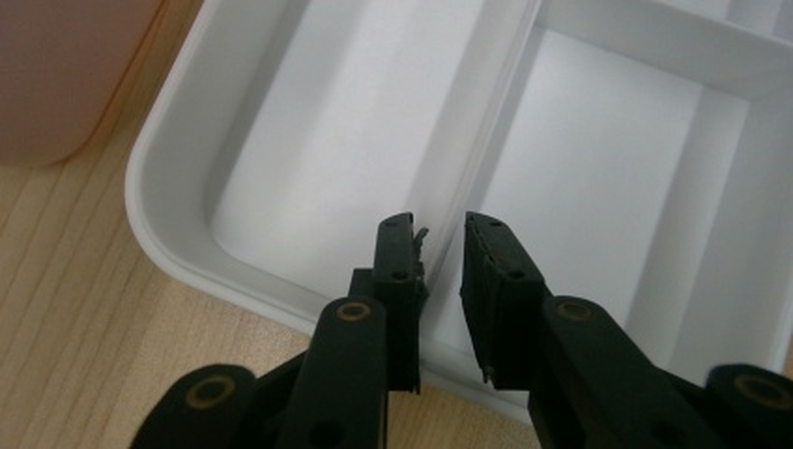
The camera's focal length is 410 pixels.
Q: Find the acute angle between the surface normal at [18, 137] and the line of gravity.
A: approximately 88 deg
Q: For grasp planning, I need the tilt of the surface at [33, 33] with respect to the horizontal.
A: approximately 90 deg
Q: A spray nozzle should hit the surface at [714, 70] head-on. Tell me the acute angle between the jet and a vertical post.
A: approximately 89 deg
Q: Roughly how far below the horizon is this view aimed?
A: approximately 84 deg
